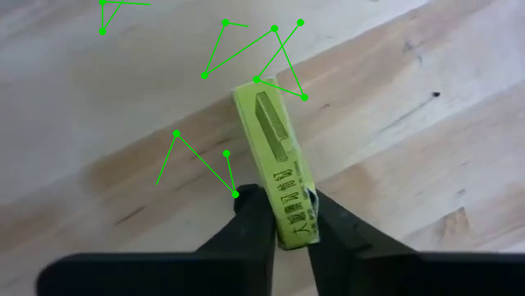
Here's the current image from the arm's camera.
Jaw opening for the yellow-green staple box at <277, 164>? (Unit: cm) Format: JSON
{"result_cm": 1.4}
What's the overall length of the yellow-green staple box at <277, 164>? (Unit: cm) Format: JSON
{"result_cm": 5.0}
